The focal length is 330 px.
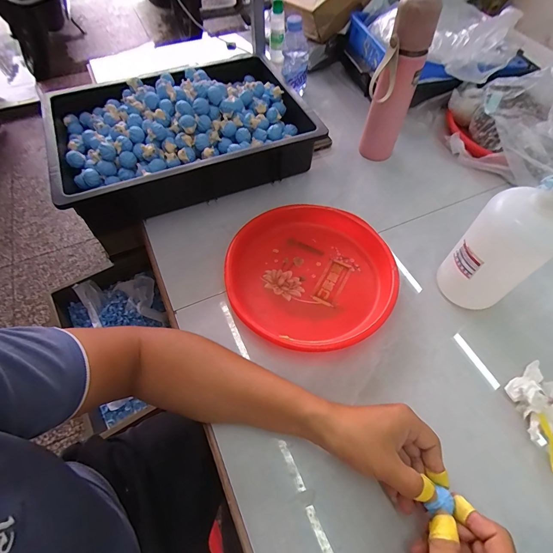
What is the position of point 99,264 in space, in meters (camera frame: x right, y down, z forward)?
(-0.740, -0.051, 1.366)

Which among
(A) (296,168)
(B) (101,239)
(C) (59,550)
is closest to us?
(C) (59,550)

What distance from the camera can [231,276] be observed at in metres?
0.48

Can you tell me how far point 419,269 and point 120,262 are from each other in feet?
3.60

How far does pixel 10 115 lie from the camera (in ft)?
5.52

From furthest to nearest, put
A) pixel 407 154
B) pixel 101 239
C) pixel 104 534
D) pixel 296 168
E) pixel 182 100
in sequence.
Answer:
pixel 101 239 → pixel 407 154 → pixel 296 168 → pixel 182 100 → pixel 104 534

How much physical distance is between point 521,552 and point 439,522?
124mm

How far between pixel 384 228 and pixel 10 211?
5.428 feet

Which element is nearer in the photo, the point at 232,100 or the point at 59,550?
the point at 59,550

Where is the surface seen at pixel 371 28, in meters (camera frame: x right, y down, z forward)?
(0.217, -0.568, 0.746)

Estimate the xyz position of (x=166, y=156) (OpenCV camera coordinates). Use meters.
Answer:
(-0.182, -0.199, 0.542)

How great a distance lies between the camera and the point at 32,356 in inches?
11.26

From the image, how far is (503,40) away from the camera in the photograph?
72.4cm

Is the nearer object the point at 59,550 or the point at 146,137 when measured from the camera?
the point at 59,550

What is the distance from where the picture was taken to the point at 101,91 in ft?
2.02

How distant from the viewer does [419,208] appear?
1.956 feet

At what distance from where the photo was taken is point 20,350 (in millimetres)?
280

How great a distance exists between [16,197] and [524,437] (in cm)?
198.8

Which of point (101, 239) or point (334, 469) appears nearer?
point (334, 469)

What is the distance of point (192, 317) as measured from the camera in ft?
1.58

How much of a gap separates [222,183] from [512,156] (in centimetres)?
53.0

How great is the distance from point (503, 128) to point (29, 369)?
798mm

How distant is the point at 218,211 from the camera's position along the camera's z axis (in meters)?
0.58
